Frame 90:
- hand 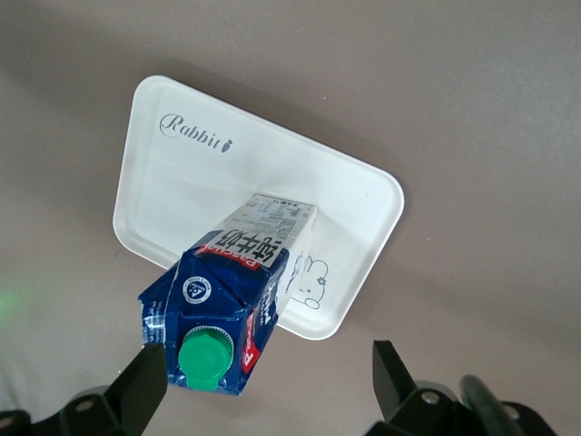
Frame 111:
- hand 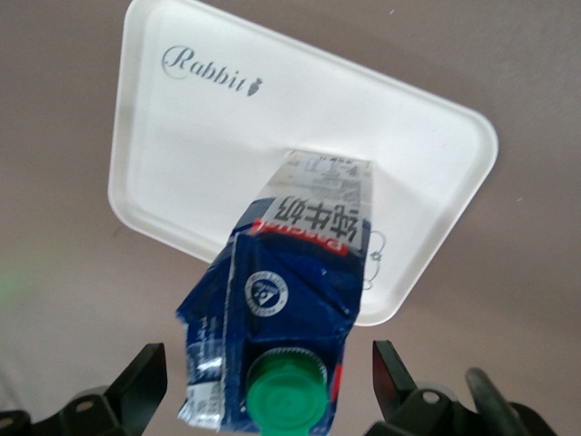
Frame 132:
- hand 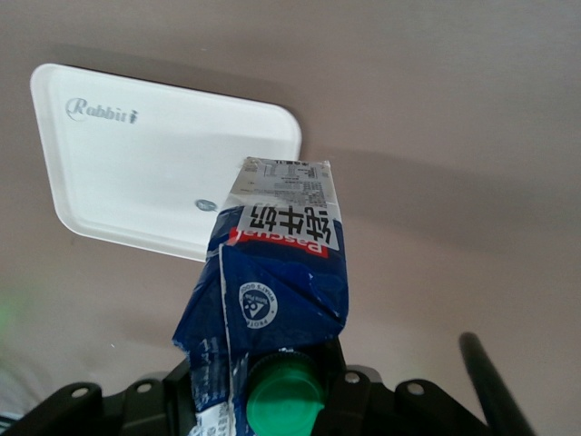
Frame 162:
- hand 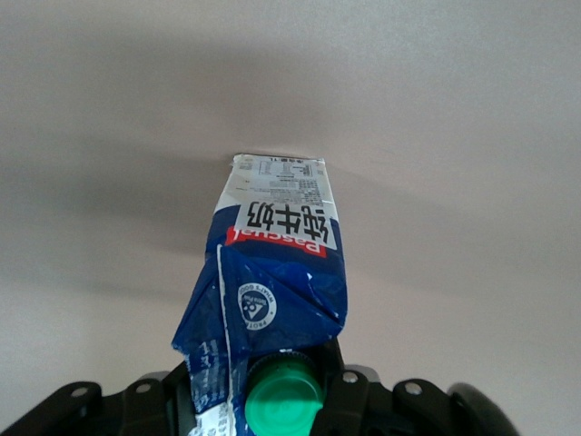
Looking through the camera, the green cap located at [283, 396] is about 12.4 cm away.
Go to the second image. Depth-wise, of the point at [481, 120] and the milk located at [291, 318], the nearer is the milk located at [291, 318].
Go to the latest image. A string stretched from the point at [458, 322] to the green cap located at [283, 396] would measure 30.8 cm.
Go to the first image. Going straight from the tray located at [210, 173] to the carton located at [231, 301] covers 21.2 cm.
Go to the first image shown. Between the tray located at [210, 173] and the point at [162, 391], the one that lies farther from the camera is the tray located at [210, 173].
